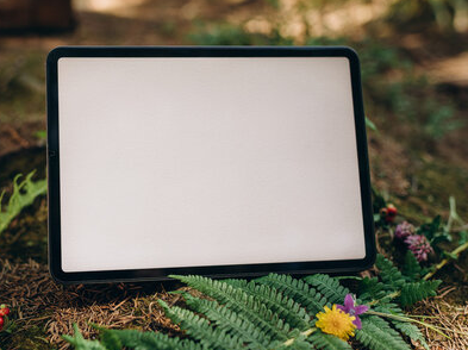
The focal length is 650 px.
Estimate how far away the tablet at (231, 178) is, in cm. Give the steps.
Edges: (48, 164), (368, 164)
Real size: about 23.2 cm
Size in pixels = 368 - 48 = 320 px
Depth = focal length * real size / size in pixels = 650 * 23.2 / 320 = 47.1 cm
